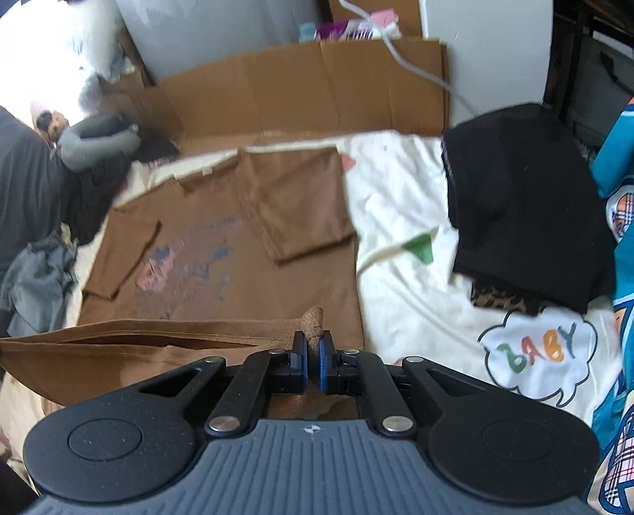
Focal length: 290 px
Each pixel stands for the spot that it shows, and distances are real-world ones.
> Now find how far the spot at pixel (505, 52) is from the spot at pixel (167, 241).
About 704 millimeters, straight-line.
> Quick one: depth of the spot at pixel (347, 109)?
Its depth is about 538 millimeters.
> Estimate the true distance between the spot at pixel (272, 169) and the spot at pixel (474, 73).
Estimated: 421 millimeters.
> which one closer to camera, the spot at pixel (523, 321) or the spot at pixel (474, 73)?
The spot at pixel (523, 321), by the look of it.
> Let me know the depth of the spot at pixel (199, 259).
Depth: 453 millimeters.
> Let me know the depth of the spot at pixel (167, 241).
I'd estimate 501 millimeters.
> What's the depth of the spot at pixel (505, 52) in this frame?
Looks like 318 millimeters.
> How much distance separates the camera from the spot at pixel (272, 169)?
It's 531 millimeters away.
